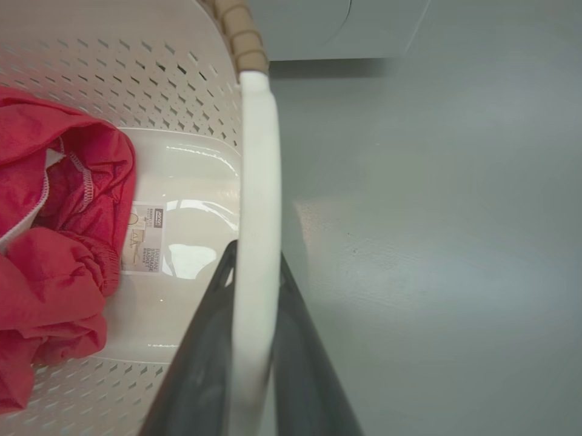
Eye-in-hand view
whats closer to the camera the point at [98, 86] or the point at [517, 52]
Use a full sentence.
Checking the point at [98, 86] against the point at [517, 52], the one with less depth is the point at [98, 86].
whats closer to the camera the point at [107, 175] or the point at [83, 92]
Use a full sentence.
Checking the point at [107, 175] against the point at [83, 92], the one with less depth is the point at [83, 92].
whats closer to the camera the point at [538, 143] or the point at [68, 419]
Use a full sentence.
Checking the point at [538, 143] against the point at [68, 419], the one with less depth is the point at [68, 419].
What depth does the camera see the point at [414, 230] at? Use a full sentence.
The distance between the lens and the point at [414, 230] is 21.7 centimeters.
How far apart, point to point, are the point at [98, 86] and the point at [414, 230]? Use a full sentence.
The distance from the point at [98, 86] to the point at [414, 230] is 23.3 centimeters.
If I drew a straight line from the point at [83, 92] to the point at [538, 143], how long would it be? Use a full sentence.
The 3D distance between the point at [83, 92] and the point at [538, 143] comes to 31.0 centimeters.
